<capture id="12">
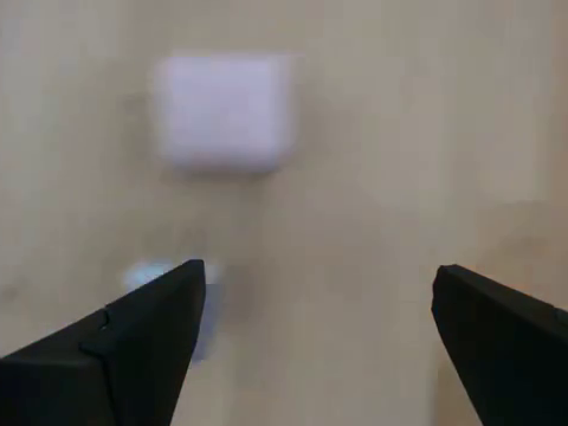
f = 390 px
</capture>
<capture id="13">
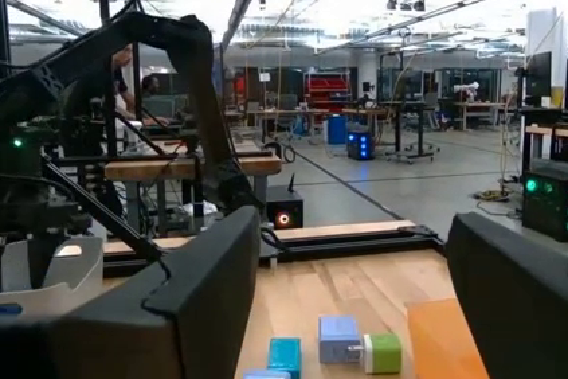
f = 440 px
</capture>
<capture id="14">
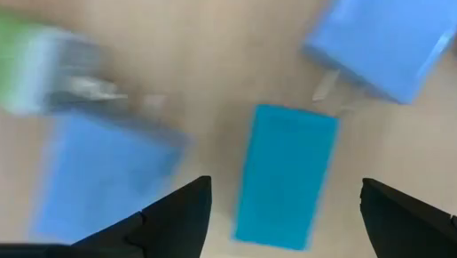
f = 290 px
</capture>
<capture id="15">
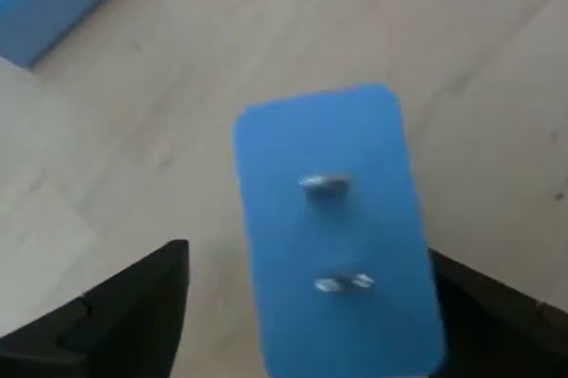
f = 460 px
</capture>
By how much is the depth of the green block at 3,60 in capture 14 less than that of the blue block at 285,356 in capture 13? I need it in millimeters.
374 mm
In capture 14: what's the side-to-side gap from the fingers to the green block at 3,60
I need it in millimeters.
left 94 mm
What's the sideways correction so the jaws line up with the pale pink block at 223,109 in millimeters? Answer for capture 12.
left 31 mm
